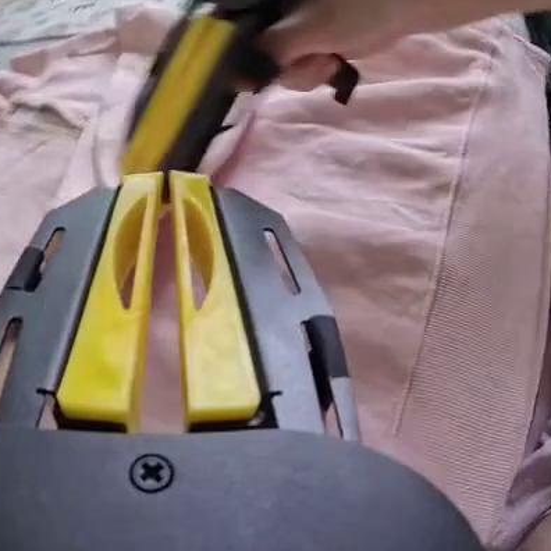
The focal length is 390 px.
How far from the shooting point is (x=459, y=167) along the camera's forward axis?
26.9cm

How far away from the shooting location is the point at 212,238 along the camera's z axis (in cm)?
9.7

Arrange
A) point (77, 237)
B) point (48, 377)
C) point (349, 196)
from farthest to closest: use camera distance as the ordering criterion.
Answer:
point (349, 196) > point (77, 237) > point (48, 377)

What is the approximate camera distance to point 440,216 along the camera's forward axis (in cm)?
25.4

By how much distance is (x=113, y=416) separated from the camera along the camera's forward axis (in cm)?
6.4

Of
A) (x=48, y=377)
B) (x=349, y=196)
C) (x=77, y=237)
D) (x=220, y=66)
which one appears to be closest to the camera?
(x=48, y=377)

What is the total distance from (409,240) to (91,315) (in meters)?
0.214

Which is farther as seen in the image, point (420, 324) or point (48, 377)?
point (420, 324)

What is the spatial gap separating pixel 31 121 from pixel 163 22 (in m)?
0.226

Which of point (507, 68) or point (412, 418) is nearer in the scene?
point (412, 418)

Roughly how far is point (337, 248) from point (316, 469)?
7.97 inches

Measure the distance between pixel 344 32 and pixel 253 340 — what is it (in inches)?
5.95

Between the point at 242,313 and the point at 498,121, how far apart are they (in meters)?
0.305

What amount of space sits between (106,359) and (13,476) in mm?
28

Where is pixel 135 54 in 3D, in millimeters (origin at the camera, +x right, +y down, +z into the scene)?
(-174, -283, 427)

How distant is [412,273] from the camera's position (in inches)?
9.37

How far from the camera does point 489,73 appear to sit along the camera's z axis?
0.312 metres

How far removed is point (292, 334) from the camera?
0.269 feet

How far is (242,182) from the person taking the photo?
0.293 metres

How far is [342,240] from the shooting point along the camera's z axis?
255 millimetres

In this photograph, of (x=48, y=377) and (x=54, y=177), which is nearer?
(x=48, y=377)

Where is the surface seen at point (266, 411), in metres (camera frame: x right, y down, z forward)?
(-0.001, 0.025, 0.072)

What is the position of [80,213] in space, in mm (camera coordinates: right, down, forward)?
(-50, -15, 92)
